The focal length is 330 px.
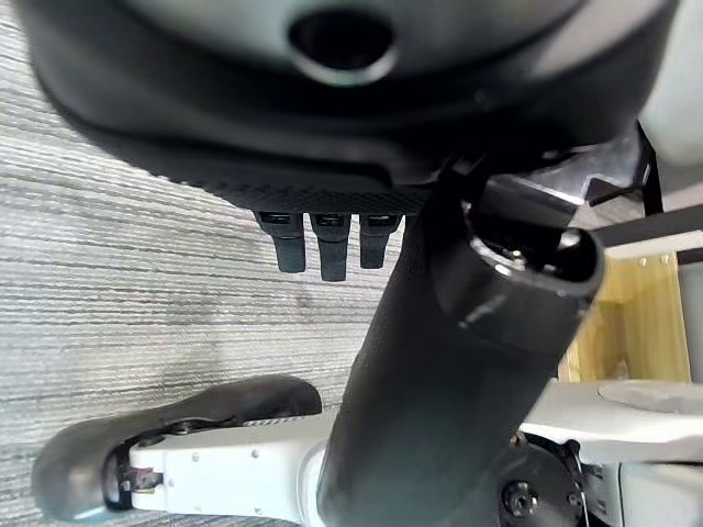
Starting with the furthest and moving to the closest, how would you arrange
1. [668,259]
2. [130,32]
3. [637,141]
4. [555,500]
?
[668,259], [555,500], [637,141], [130,32]

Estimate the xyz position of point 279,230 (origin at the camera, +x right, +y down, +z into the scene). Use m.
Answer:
(-0.032, -0.017, 0.121)

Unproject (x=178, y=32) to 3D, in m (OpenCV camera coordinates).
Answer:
(-0.021, -0.028, 0.038)

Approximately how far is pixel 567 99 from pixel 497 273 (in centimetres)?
2.5

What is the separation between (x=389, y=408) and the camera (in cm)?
7.2

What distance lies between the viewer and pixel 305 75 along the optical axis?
1.67 inches

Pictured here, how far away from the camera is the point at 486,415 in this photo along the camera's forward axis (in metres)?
0.063

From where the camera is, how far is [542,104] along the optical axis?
4.6cm

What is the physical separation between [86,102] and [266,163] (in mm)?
24

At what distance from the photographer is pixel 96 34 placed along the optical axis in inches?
1.48

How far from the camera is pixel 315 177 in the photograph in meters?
0.060

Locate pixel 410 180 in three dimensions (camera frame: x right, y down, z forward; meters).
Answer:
(0.008, -0.017, 0.060)

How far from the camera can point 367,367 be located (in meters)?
0.077

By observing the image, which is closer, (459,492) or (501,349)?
(501,349)

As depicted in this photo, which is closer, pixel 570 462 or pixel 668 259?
pixel 570 462

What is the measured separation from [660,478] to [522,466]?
2.22 inches

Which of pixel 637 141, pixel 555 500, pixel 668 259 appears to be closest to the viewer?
pixel 637 141

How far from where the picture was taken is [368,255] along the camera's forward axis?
16.7 centimetres

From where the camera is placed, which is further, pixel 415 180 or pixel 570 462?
pixel 570 462

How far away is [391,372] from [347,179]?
3.9cm

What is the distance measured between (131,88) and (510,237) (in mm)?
63

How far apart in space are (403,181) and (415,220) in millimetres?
11

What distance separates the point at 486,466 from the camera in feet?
0.244
